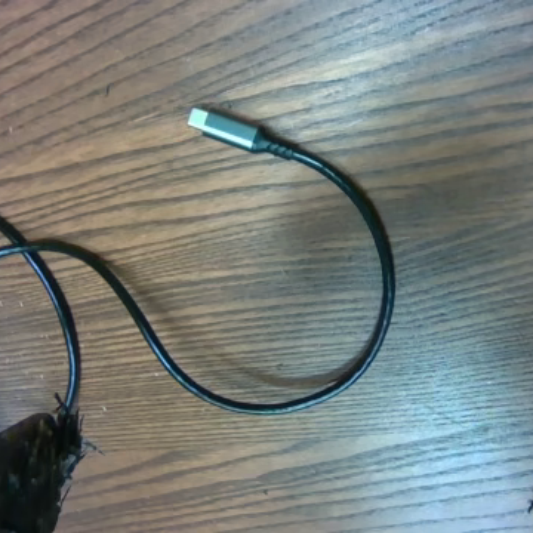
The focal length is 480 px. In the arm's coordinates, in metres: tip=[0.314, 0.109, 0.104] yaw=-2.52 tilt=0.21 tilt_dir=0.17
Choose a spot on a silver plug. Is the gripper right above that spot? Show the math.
Silver plug: pixel (218, 129)
Spot straight below the gripper: (364, 260)
Gap right in the picture: about -0.059 m
Gap up in the picture: about 0.052 m
Picture right, in the arm's axes = (cos(yaw), sin(yaw)) = (cos(-2.52), sin(-2.52)) = (-0.813, -0.582)
Picture up, in the arm's axes = (-sin(yaw), cos(yaw)) = (0.582, -0.813)
Move = gap right * picture right + gap up * picture up = -0.059 * (-0.813, -0.582) + 0.052 * (0.582, -0.813) = (0.078, -0.008) m
Goal = tip + move = (0.314, 0.109) + (0.078, -0.008) = (0.392, 0.101) m
Distance to move = sqrt(0.078^2 + (-0.008)^2) = 0.078 m
Lined up (within 0.02 m)? 0.078 >= 0.02, so no
